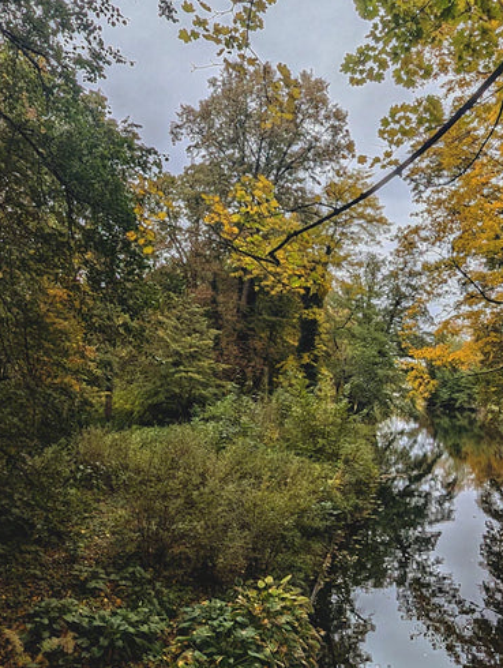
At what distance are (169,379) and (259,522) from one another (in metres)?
8.00

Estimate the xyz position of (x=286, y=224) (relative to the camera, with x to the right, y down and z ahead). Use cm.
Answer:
(29, -80, 364)

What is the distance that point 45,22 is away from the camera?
18.9 feet

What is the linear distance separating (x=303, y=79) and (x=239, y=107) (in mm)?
2726

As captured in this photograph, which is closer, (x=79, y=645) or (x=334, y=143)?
(x=79, y=645)

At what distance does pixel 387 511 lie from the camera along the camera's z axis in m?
12.1

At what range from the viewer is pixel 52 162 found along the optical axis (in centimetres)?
580

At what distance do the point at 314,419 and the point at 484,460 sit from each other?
973 centimetres

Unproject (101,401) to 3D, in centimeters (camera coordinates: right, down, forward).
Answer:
(-358, 168, 1292)

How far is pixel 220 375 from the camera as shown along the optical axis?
677 inches

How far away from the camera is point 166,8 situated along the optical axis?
6.04m

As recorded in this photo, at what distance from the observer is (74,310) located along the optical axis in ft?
20.2

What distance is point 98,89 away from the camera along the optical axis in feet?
20.5

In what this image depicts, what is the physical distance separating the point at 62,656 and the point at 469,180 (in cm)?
791

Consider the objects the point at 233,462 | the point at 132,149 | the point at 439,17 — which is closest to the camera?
the point at 439,17

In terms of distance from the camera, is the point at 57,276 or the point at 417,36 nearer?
the point at 417,36

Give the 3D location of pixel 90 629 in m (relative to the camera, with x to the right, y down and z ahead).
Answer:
(-1.60, 3.04, 5.37)

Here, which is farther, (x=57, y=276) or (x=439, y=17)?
(x=57, y=276)

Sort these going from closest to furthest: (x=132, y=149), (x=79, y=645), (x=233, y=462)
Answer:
(x=79, y=645) → (x=132, y=149) → (x=233, y=462)

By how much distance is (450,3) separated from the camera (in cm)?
324

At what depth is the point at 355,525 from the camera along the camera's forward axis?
36.0 feet

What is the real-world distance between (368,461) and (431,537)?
377 centimetres

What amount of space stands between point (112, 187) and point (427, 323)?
1805 cm
